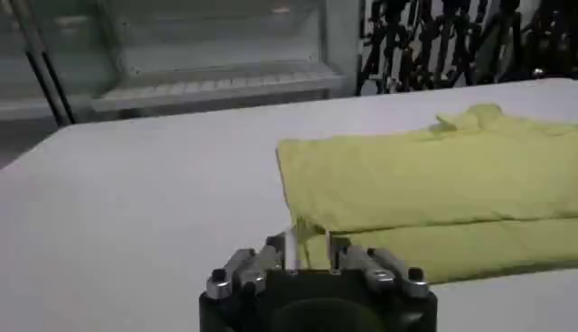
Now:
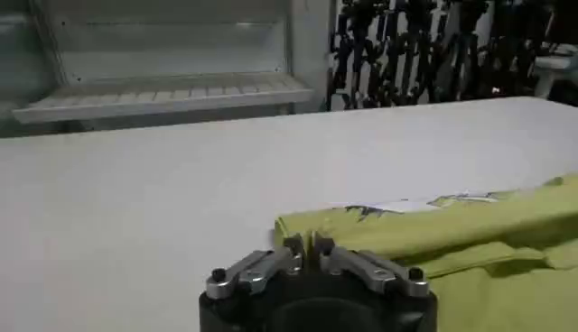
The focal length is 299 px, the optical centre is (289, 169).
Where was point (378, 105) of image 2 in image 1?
[411, 89]
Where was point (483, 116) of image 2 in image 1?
[503, 99]
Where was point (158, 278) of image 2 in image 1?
[216, 215]
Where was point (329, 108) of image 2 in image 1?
[358, 93]
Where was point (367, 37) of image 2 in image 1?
[399, 22]
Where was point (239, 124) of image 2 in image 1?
[275, 108]
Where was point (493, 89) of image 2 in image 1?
[535, 71]
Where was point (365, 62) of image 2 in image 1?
[396, 48]
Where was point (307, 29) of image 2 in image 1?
[340, 18]
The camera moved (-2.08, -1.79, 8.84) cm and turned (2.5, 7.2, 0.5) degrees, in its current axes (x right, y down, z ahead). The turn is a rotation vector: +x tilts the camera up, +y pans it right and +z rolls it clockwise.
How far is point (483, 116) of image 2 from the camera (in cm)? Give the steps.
Same point in image 1: (503, 99)
Lens distortion: small
Without the rotation = (503, 99) rotated by (-2.5, -7.2, -0.5) degrees = (449, 116)
Disparity in x = 449 - 483 = -34 px
Pixels from centre = 449 - 289 = 160 px
Depth = (focal length * move right - pixels from centre * move ahead) / disparity = (299 * (-2.08) - 160 * 8.84) / (-34) = (-621.92 - 1414.4) / (-34) = -2036.32 / (-34) = 59.9 cm
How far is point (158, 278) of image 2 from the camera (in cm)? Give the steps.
Same point in image 1: (216, 215)
Lens distortion: small
Without the rotation = (216, 215) rotated by (-2.5, -7.2, -0.5) degrees = (174, 231)
Disparity in y = 231 - 278 = -47 px
Pixels from centre = 231 - 169 = 62 px
Depth = (focal length * move down - pixels from centre * move ahead) / disparity = (299 * (-1.79) - 62 * 8.84) / (-47) = (-535.21 - 548.08) / (-47) = -1083.29 / (-47) = 23.0 cm
